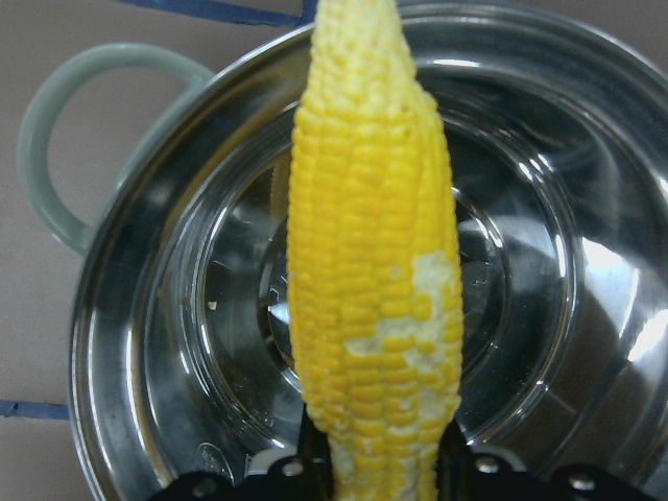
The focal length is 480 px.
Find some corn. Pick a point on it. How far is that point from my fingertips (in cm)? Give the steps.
Where the fingertips would meet: at (374, 426), depth ≈ 16.0 cm
Corn: at (376, 271), depth ≈ 11.0 cm
Ahead = object depth - fingertip depth = 11.0 - 16.0 = -5.0 cm
Right of the fingertips ≈ -0.3 cm
Down from the fingertips ≈ -5.3 cm
Distance = √(ahead² + right² + down²) = √((-5.0)² + (-0.3)² + (-5.3)²) = 7.3 cm
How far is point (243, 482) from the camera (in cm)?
10.7
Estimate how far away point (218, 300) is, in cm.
24.0
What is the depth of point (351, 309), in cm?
11.2
